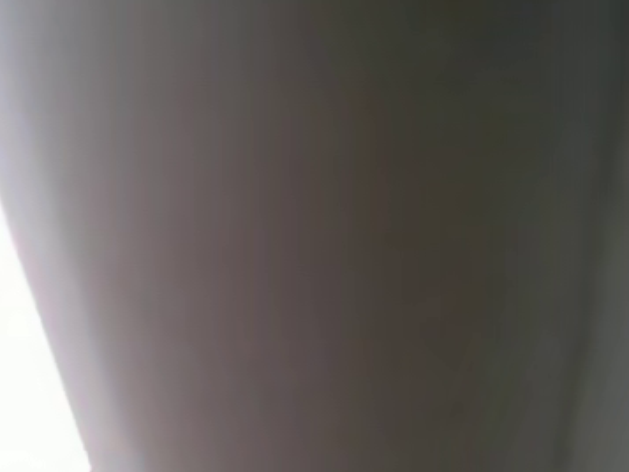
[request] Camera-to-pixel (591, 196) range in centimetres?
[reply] around 4.2 cm
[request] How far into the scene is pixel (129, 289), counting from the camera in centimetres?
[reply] around 4.9 cm
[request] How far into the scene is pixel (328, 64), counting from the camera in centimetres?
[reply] around 4.0 cm
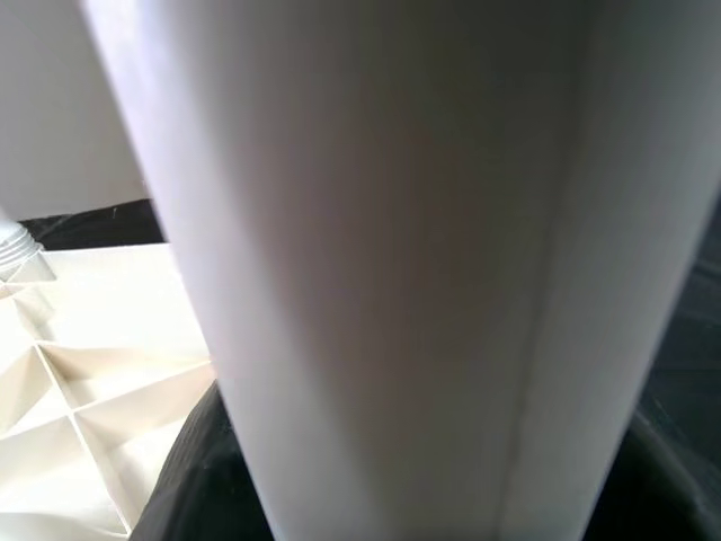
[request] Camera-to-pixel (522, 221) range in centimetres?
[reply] around 4.4 cm
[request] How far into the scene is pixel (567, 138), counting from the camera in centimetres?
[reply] around 4.1 cm
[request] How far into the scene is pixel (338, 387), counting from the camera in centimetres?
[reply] around 5.3 cm
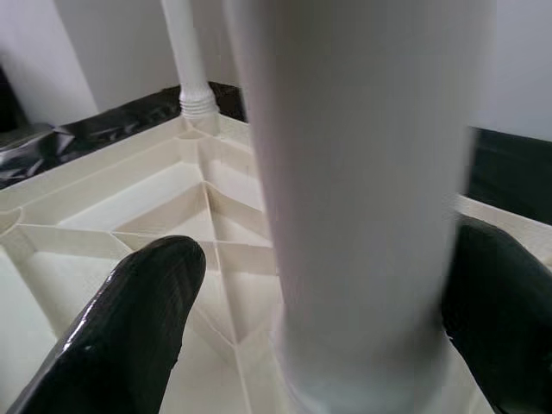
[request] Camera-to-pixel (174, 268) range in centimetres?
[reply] around 7.9 cm
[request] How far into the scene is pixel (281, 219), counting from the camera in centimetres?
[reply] around 6.9 cm
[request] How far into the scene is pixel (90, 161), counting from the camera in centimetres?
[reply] around 38.3 cm
